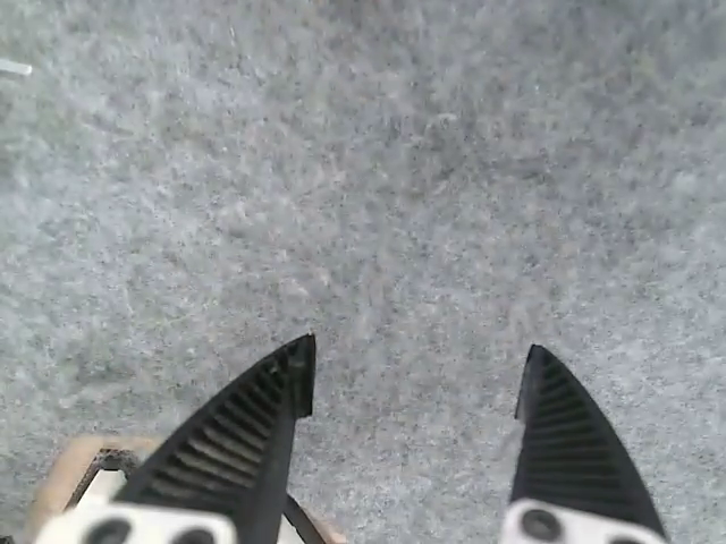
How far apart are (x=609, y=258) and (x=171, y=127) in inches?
6.18

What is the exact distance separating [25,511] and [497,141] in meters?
0.251

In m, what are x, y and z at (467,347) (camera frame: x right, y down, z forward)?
(0.036, 0.029, 0.196)

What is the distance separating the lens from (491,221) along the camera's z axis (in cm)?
17.8

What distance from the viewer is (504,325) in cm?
19.2

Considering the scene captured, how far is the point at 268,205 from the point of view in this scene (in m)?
0.176

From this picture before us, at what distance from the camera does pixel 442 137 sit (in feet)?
0.552

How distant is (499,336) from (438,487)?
7.5cm

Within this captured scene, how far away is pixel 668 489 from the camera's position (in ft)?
0.718

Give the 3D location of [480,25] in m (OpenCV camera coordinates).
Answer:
(0.033, -0.076, 0.157)

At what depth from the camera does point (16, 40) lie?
158mm

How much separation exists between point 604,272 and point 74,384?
0.206 m

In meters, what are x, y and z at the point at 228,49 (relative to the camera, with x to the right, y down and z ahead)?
(-0.045, -0.069, 0.159)

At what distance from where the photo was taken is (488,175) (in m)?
0.173

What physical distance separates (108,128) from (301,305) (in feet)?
0.285

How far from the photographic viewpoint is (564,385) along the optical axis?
0.368 feet

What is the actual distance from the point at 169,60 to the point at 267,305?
0.087 metres

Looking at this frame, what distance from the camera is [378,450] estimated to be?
0.212m
